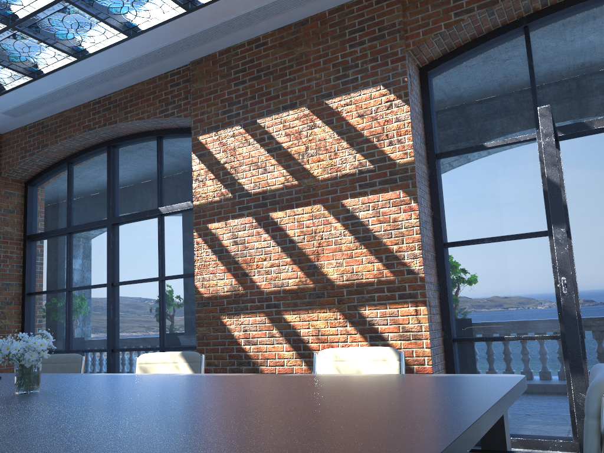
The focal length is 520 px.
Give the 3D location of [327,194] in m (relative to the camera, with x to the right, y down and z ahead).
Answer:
(0.23, -0.48, 4.76)

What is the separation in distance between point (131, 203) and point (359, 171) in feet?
11.3

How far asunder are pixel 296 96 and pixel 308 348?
2.39 metres

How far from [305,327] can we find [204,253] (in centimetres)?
141

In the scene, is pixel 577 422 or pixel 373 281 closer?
pixel 577 422

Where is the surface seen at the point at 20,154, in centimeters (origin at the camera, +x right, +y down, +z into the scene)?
(-391, -129, 727)

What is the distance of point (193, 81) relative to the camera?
18.8ft

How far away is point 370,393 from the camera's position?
6.23ft

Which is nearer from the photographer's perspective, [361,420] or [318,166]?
[361,420]

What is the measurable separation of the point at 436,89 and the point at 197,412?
160 inches

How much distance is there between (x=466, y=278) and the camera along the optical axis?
4543mm

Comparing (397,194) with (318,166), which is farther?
(318,166)

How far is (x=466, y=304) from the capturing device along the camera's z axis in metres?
4.52

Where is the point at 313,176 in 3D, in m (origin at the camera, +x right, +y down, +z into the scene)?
(0.11, -0.66, 4.85)

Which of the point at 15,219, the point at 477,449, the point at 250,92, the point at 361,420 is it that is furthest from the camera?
the point at 15,219

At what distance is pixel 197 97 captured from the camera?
5.68 m

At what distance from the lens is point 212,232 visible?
539 centimetres

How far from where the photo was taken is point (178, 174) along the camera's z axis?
20.9 feet

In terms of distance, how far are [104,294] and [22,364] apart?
4.50m

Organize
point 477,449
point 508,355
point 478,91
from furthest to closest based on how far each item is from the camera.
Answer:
point 478,91
point 508,355
point 477,449

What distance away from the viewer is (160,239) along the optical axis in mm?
6365

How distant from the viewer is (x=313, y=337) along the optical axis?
15.4 ft

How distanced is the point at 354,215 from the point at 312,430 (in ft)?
11.2
